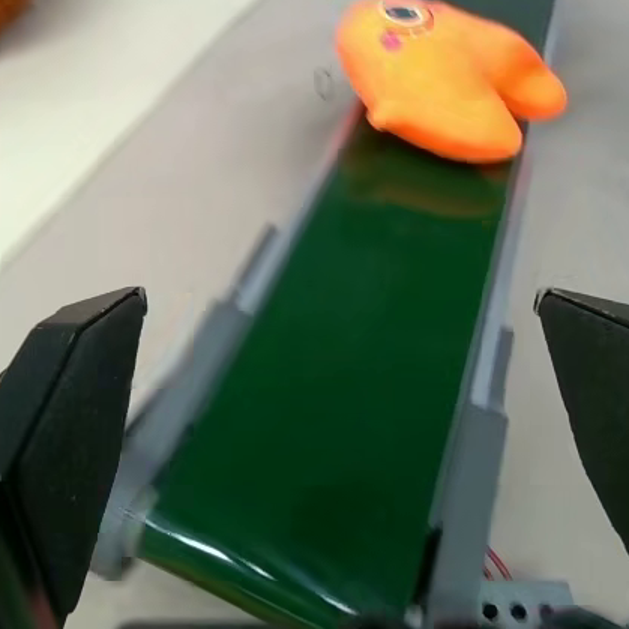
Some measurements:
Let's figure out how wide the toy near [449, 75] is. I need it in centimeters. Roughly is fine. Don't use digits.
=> Eleven centimetres.
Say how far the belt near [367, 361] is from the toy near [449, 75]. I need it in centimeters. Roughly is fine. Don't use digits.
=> Fourteen centimetres.
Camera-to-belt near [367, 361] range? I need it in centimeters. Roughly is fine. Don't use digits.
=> Nineteen centimetres.
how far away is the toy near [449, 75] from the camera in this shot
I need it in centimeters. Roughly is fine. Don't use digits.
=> Twenty-six centimetres.
